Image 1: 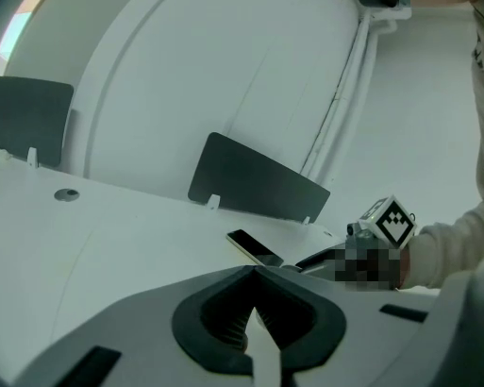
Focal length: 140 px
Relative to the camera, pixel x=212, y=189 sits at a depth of 48.2 centimetres.
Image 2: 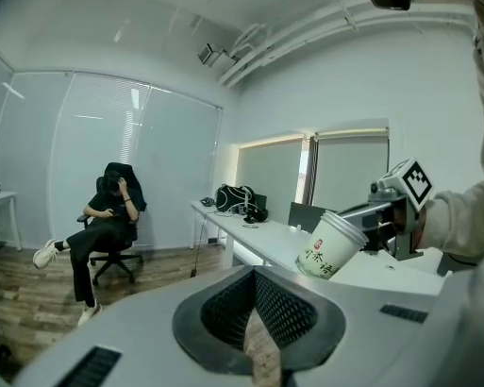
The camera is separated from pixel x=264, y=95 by 185.9 centimetres.
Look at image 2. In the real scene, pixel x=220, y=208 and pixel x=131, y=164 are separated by 131.3 centimetres, point to point.
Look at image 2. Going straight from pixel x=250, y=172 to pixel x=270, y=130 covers 69.0 centimetres.
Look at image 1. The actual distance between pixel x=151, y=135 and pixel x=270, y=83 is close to 52.1 centimetres.
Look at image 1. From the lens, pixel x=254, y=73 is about 48.9 centimetres away.
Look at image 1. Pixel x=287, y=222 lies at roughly 72.0 centimetres from the camera.
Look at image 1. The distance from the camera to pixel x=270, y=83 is 53.0 centimetres.
